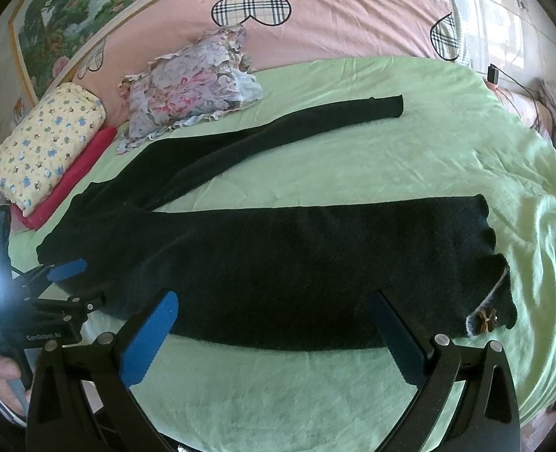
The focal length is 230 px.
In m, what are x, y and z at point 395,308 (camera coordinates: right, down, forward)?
(0.050, 0.035, 0.085)

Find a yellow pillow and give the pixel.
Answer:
(45, 141)

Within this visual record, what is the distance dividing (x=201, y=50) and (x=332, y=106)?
16.29 inches

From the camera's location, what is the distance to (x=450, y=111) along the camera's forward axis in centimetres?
27.2

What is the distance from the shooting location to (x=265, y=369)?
4.71 inches

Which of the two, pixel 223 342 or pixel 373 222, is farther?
pixel 373 222

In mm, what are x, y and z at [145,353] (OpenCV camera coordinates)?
(-52, 51, 69)

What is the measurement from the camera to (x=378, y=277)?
13.3cm

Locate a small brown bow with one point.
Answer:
[486, 319]

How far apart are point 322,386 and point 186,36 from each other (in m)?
0.753

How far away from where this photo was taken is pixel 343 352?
0.376 feet

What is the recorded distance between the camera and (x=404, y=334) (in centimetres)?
7.2

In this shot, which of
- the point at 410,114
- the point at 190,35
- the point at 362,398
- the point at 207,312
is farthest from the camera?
the point at 190,35

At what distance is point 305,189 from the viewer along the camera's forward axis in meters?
0.226

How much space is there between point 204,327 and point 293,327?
0.065 m

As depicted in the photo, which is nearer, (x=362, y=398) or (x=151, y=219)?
(x=362, y=398)

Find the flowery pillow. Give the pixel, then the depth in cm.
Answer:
[190, 86], 46.4 cm

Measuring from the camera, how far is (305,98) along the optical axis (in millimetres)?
410

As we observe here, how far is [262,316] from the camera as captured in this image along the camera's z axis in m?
0.140

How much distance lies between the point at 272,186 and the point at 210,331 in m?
0.160

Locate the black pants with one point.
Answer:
(295, 268)

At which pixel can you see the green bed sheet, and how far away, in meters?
[350,156], 0.247 meters
